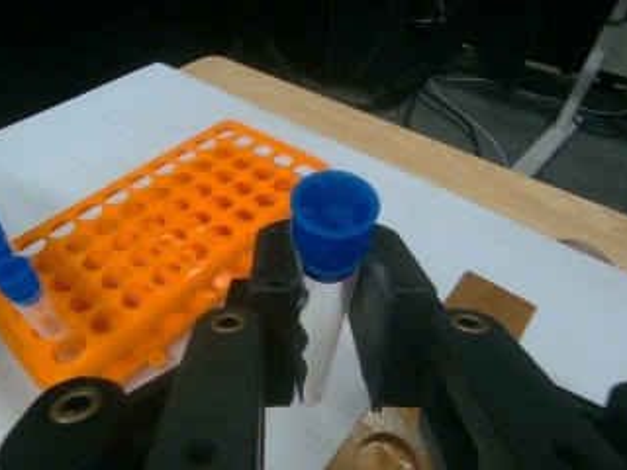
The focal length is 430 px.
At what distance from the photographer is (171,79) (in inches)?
21.43

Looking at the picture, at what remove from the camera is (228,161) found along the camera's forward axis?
0.340 metres

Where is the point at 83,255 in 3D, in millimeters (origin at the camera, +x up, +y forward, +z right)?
(-13, 266, -150)

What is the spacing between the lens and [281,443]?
23.8 centimetres

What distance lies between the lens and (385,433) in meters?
0.162

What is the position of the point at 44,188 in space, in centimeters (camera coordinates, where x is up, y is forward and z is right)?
(4.4, 38.6, -25.7)

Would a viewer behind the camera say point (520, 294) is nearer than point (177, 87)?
Yes

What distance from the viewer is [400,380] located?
0.265ft

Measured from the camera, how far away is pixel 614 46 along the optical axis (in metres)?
1.374

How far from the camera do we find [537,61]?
198.5 cm

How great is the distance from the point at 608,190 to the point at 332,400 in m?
1.474

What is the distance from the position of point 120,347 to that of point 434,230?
0.253 m

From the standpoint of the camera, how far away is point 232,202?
0.306 meters

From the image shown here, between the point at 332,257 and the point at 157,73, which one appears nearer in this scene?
the point at 332,257

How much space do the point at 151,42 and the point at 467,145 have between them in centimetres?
112.6

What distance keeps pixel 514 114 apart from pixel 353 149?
154.3cm

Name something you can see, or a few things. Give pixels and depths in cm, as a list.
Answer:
- capped tube (330, 265): 6.9 cm

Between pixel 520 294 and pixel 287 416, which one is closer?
pixel 287 416
